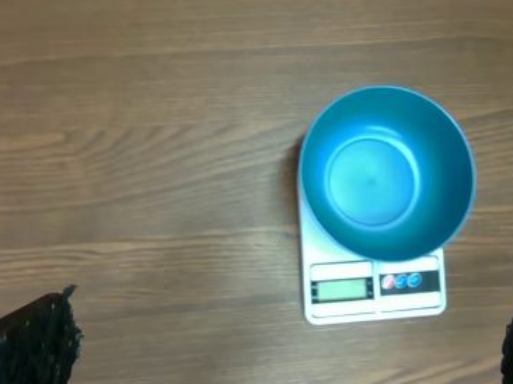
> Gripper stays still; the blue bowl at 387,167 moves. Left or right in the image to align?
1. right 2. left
2
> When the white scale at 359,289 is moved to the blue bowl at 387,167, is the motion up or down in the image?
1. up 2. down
1
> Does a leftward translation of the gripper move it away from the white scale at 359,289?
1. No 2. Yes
2
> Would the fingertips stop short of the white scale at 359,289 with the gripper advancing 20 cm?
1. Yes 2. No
1
